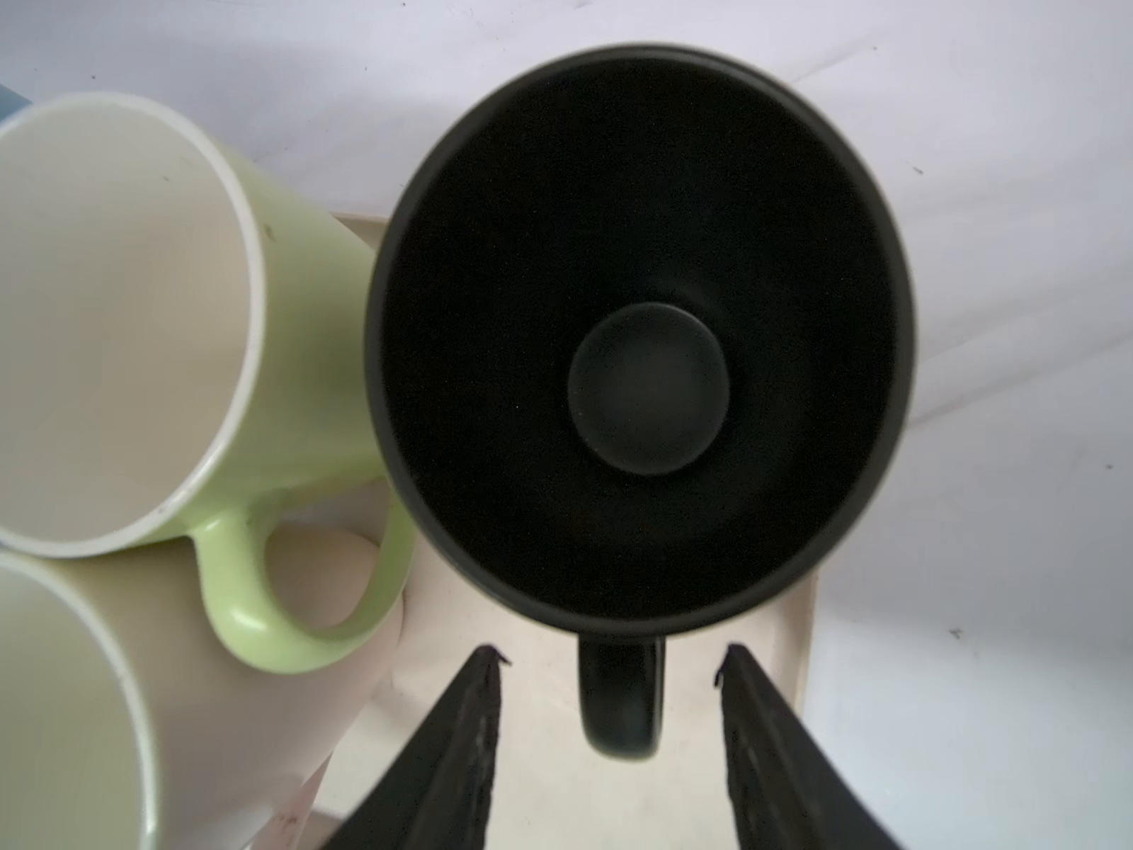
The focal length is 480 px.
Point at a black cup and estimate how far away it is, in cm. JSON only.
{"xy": [639, 308], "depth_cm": 17.3}
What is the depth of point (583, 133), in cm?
9.6
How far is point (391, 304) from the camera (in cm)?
8.3
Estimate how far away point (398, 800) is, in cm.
6.1
